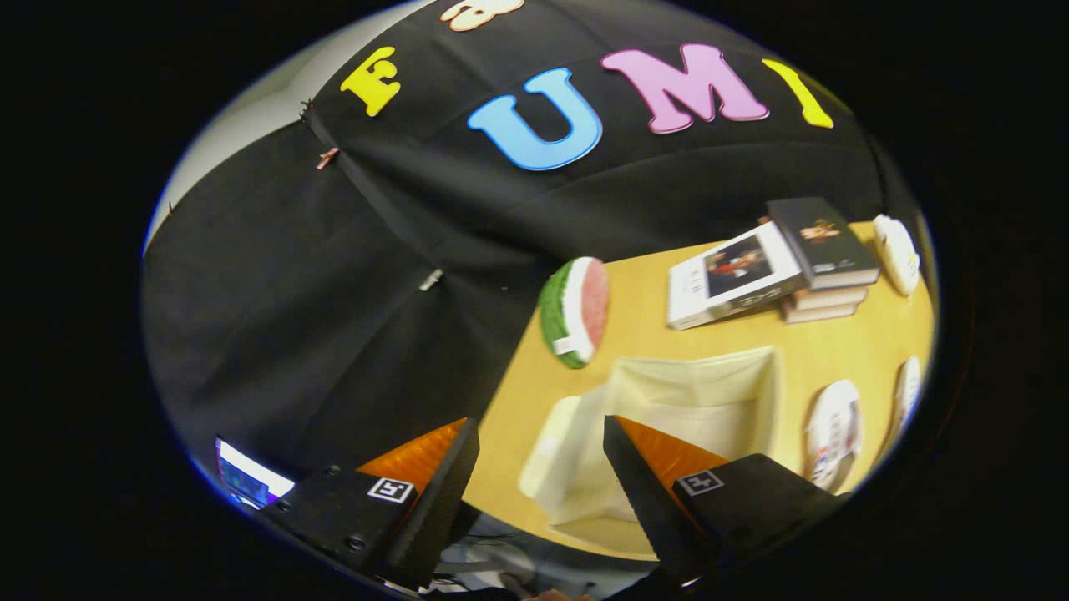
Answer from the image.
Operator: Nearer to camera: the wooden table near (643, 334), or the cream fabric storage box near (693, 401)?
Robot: the cream fabric storage box
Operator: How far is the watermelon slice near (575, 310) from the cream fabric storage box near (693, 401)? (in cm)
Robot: 30.1 centimetres
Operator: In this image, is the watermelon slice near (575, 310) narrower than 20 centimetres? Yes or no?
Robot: yes
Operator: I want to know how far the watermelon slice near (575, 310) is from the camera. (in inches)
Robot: 21.4 inches
